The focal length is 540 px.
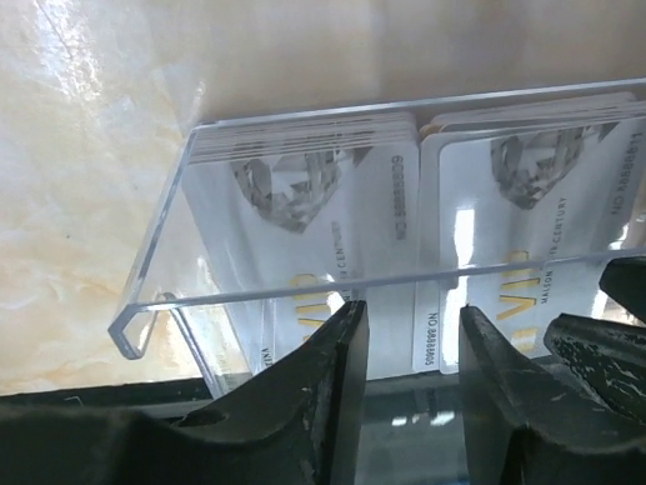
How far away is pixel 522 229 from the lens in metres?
0.14

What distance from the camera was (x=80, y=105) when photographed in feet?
0.44

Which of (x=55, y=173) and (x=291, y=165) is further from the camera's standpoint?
(x=55, y=173)

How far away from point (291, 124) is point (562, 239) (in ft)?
0.25

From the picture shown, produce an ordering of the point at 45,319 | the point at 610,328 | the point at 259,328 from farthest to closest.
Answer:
the point at 45,319
the point at 259,328
the point at 610,328

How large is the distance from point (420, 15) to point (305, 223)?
5.5 centimetres

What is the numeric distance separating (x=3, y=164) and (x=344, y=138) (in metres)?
0.08

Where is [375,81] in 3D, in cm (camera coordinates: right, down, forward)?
(1.3, -3.9, 13.0)

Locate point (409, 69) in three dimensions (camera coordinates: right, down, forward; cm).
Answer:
(2.1, -4.1, 12.7)

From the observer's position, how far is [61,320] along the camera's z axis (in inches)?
7.06

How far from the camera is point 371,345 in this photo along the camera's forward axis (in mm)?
170

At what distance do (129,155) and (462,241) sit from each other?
86 millimetres

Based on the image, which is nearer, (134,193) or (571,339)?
(571,339)

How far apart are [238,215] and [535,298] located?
8.8cm

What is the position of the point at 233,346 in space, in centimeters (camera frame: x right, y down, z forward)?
(-2.6, 3.1, 16.8)

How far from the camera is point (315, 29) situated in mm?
122

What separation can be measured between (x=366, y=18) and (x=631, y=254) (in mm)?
98

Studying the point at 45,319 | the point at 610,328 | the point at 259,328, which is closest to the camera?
the point at 610,328

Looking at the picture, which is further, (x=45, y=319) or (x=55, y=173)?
(x=45, y=319)

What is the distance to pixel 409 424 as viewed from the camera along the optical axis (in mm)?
226

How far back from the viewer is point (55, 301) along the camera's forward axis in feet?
0.57

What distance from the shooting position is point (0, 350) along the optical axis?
188 millimetres

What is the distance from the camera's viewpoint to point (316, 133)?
128mm
